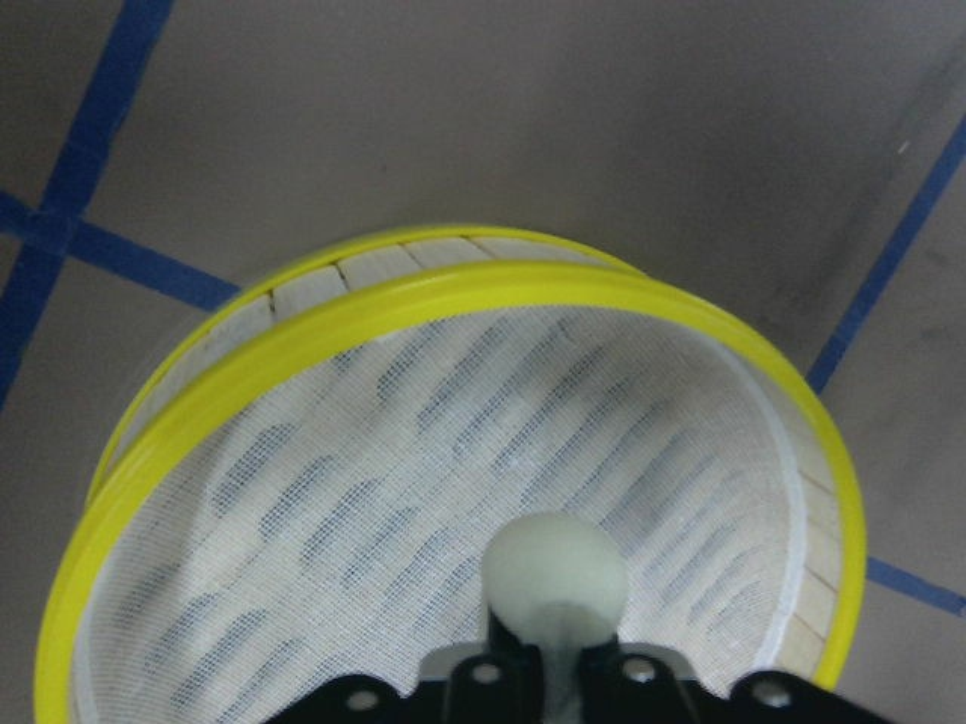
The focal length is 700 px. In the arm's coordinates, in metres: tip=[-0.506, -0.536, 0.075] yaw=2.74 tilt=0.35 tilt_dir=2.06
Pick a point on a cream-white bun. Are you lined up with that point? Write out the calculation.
Cream-white bun: at (556, 570)
Where the gripper would land: (479, 502)
Error right in the picture ≈ -0.003 m
Error up in the picture ≈ 0.024 m, ignoring height (the point only appears below the landing spot because of the viewpoint)
Picture right, in the arm's axes = (cos(yaw), sin(yaw)) = (cos(2.74), sin(2.74)) = (-0.920, 0.391)
Picture up, in the arm's axes = (-sin(yaw), cos(yaw)) = (-0.391, -0.920)
Move = error right * picture right + error up * picture up = -0.003 * (-0.920, 0.391) + 0.024 * (-0.391, -0.920) = (-0.007, -0.023) m
Target = tip + move = (-0.506, -0.536) + (-0.007, -0.023) = (-0.513, -0.559) m
Distance to move = sqrt((-0.007)^2 + (-0.023)^2) = 0.024 m
Lined up (within 0.02 m)? 0.024 >= 0.02, so no
